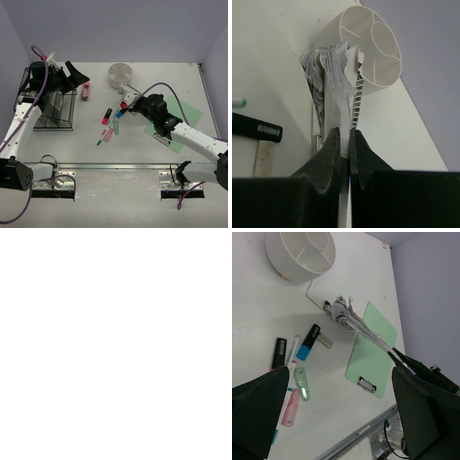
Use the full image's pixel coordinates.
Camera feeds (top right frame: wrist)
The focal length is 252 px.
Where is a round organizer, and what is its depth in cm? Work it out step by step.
Position in the image: (373, 49)
Edges: (333, 19), (397, 79)
Size in the image = √((397 − 333)² + (79 − 19)²) = 88 px
Real size ≈ 14.9 cm
Depth = focal length × real size ÷ size in the image = 252 × 14.9 ÷ 88 = 42.7 cm
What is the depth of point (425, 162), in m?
0.58
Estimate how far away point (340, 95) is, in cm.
14.9
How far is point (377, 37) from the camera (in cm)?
41.5
